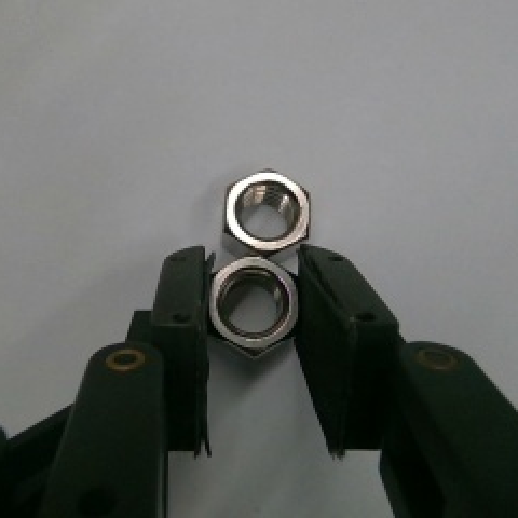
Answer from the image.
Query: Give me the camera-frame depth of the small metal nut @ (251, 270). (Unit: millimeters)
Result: Around 97mm.
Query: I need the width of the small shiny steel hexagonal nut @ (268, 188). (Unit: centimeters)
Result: Around 1.7cm.
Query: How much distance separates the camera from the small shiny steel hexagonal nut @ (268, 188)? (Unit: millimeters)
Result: Around 119mm.
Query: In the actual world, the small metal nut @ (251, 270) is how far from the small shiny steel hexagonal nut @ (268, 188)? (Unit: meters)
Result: Around 0.031m.
